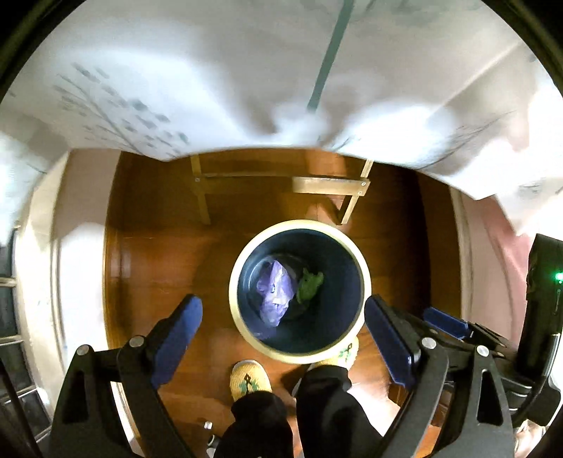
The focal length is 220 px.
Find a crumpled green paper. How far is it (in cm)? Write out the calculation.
Location: (310, 284)
Endpoints: (303, 304), (313, 273)
Apparent span = √((313 - 303)² + (304 - 273)²) = 33 px
Real span ≈ 7.9 cm
Distance from the camera = focal length × real span / apparent span = 220 × 7.9 / 33 = 52.7 cm
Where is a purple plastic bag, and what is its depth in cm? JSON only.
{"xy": [274, 294], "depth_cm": 46.2}
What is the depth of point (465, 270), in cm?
35.4
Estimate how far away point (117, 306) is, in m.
0.470
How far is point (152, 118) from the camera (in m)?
0.087
